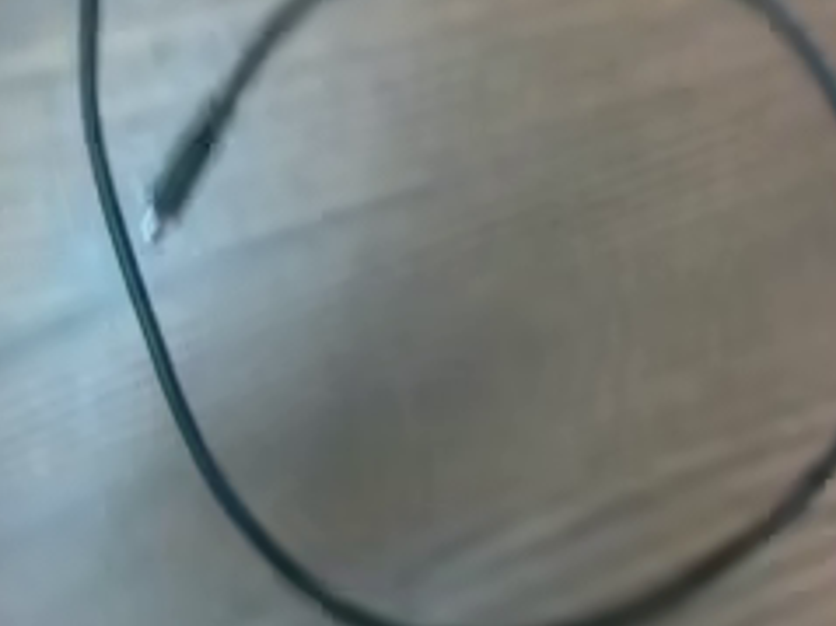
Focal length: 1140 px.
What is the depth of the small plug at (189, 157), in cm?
30.4
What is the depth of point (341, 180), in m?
0.31
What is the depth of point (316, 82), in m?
0.31
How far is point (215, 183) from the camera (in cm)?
30.4
